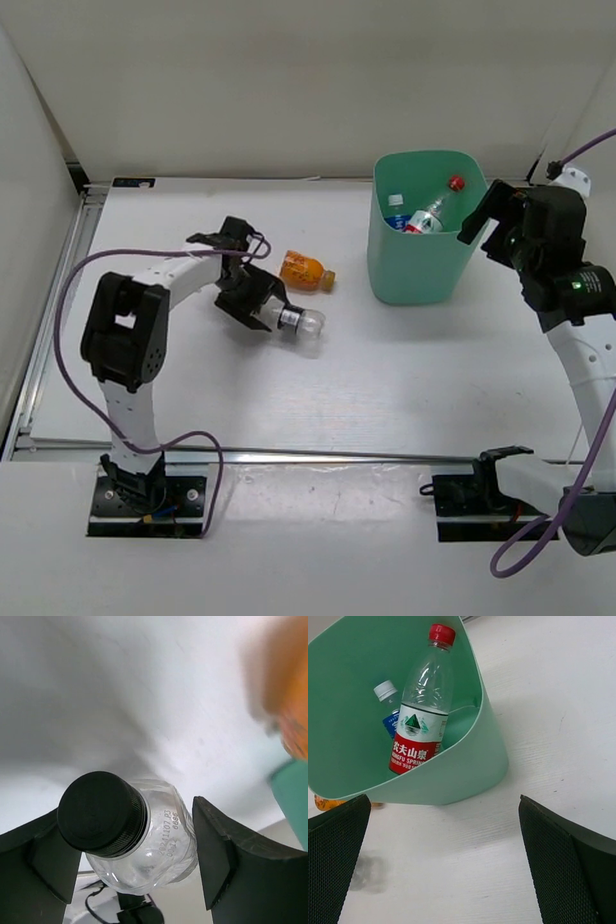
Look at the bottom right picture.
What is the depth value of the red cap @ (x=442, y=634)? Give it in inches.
11.9
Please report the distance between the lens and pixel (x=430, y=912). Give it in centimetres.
44.0
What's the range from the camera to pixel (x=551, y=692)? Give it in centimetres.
45.8
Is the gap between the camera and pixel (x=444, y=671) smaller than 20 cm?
No
